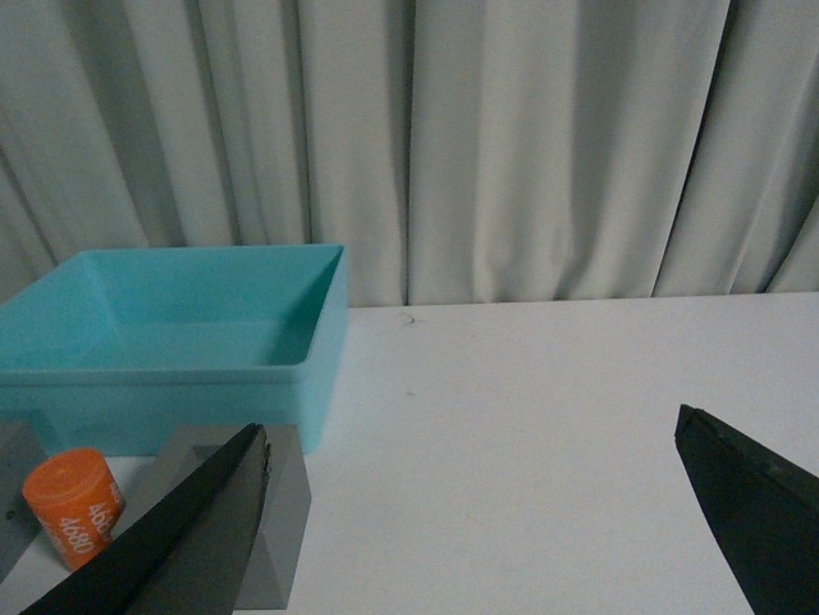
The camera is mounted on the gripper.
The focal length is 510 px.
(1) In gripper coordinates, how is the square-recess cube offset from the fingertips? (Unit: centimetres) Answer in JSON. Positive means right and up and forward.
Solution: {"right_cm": -9, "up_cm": -20, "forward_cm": 13}
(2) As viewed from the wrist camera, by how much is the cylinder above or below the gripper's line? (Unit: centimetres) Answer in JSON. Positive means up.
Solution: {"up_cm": -20}
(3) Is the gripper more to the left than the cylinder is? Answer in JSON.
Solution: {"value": false}
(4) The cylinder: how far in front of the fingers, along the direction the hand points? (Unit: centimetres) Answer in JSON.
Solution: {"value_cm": 14}
